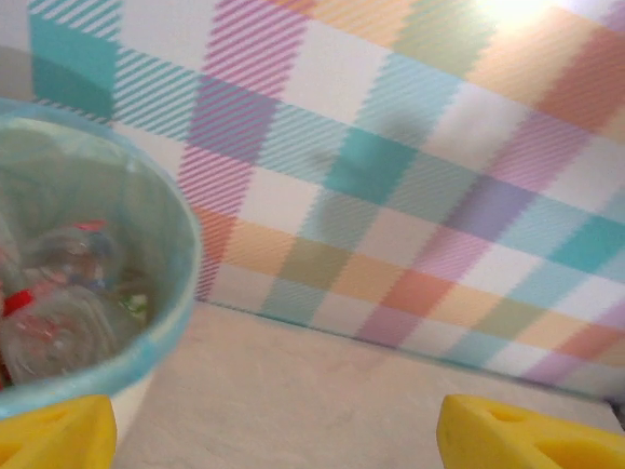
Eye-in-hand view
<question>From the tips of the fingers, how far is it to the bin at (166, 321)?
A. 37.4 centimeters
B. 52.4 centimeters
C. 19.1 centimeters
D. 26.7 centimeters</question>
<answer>C</answer>
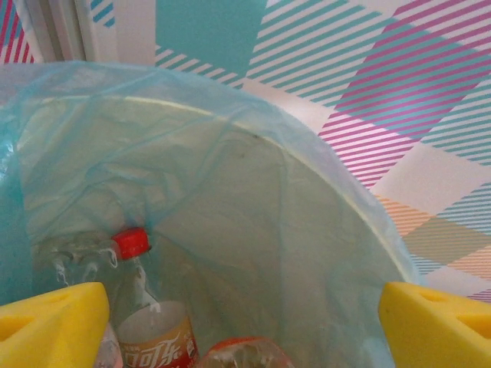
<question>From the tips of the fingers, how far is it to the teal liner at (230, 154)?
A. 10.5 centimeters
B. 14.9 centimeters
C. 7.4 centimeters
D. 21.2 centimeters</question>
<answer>A</answer>
